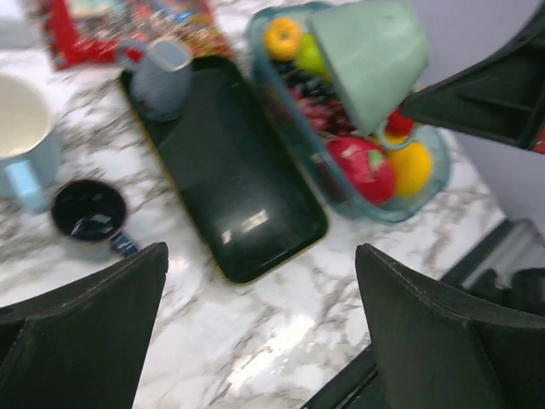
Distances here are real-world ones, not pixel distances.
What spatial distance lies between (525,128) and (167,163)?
364 mm

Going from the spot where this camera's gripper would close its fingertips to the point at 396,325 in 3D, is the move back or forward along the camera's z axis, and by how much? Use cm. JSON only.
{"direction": "back", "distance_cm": 4.9}

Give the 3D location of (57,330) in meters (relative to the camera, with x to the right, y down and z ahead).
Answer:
(-0.050, 0.028, 0.075)

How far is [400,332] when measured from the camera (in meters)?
0.097

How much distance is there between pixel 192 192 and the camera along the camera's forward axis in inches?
16.63

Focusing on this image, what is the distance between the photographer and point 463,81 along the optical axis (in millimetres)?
226

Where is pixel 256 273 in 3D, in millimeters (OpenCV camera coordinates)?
(-23, 82, 420)

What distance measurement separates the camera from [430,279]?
0.098 meters

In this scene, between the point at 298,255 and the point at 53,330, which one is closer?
the point at 53,330

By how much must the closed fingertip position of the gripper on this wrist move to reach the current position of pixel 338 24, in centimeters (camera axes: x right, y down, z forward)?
(4.7, -13.6, 6.1)

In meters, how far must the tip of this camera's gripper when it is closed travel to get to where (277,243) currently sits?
0.300

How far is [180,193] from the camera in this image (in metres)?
0.415

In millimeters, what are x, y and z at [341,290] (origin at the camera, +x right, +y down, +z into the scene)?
(94, 116, 468)

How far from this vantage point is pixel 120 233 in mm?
307

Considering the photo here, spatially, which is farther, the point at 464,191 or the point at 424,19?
the point at 424,19

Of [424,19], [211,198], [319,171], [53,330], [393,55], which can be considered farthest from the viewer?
[424,19]

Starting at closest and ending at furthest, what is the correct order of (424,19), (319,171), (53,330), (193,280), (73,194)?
(53,330), (73,194), (193,280), (319,171), (424,19)

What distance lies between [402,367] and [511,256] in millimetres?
713

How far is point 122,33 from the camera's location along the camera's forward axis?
42.6 cm

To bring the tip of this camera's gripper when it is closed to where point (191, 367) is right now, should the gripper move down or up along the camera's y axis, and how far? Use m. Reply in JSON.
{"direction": "down", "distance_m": 0.152}

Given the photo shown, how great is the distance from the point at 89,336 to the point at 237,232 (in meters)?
0.341

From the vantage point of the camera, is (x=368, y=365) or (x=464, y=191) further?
(x=464, y=191)

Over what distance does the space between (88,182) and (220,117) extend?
228 mm

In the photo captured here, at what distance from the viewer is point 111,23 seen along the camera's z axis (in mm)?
420

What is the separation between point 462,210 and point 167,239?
1.831 ft

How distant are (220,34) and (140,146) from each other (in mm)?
221

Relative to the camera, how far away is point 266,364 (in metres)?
0.391
